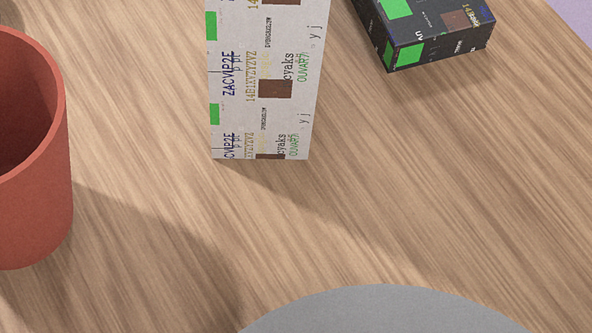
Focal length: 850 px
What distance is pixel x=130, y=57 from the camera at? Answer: Roughly 49.1cm.
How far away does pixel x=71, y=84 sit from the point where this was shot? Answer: Roughly 47.9cm.
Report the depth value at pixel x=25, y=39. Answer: Roughly 36.7cm.
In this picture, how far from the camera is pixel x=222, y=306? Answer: Roughly 41.9cm.
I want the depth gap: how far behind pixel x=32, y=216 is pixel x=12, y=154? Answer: Roughly 6.4cm.
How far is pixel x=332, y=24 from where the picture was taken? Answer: Roughly 51.3cm.
